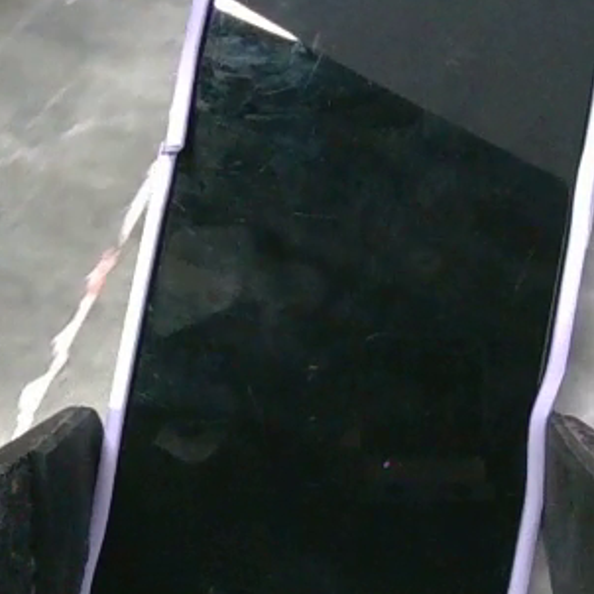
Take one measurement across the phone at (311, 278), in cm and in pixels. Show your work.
Actual size ≈ 8.0 cm
Edge pixels: (141, 248), (572, 325)
Apparent size = sqrt((572 - 141)^2 + (325 - 248)^2) = 438 px
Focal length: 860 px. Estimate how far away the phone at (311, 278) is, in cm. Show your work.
Depth = focal length * actual size / apparent size = 860 * 8.0 / 438 = 15.7 cm
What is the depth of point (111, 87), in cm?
17.4
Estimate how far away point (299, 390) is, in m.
0.15
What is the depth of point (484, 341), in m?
0.15
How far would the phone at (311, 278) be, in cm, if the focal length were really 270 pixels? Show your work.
Depth = focal length * actual size / apparent size = 270 * 8.0 / 438 = 4.9 cm
